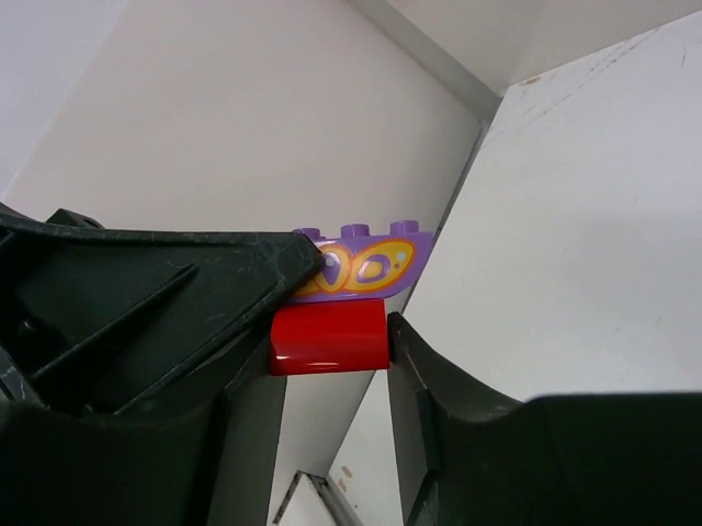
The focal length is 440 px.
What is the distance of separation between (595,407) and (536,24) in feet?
2.270

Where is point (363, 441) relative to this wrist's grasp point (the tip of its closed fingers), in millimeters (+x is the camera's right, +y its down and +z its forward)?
(20, 231, 468)

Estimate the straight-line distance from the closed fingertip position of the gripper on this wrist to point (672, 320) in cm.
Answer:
33.1

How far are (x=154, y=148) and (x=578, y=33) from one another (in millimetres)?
595

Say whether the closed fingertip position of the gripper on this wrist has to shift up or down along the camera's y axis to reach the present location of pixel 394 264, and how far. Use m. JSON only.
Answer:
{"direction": "up", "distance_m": 0.020}

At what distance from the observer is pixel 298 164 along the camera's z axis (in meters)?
0.691

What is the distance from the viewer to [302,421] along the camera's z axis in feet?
2.394

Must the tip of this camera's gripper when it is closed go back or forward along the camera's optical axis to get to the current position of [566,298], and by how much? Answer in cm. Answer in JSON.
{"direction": "forward", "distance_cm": 29.3}

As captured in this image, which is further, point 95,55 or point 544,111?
point 544,111

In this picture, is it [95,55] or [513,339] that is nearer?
[513,339]

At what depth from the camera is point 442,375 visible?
0.090 metres

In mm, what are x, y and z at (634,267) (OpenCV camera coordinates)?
(259, 2, 395)

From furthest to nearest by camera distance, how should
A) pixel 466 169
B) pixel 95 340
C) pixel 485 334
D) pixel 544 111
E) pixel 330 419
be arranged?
pixel 466 169
pixel 330 419
pixel 544 111
pixel 485 334
pixel 95 340

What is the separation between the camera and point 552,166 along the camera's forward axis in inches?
21.73

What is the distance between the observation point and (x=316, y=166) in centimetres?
70.4

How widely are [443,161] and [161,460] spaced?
81.9cm

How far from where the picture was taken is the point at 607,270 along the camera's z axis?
0.418m

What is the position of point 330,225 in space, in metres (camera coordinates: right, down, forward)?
(-0.037, -0.068, 0.724)

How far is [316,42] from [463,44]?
0.235 meters

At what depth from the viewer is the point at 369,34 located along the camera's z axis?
0.727m

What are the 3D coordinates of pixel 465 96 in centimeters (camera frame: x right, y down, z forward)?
(21.4, -32.2, 81.9)

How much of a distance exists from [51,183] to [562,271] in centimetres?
62.6

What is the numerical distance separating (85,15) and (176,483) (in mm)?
685

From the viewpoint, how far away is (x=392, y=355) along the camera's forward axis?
0.381 ft

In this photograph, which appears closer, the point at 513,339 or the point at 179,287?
the point at 179,287

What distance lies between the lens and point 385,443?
57.5cm

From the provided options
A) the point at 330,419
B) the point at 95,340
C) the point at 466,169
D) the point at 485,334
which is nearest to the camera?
the point at 95,340
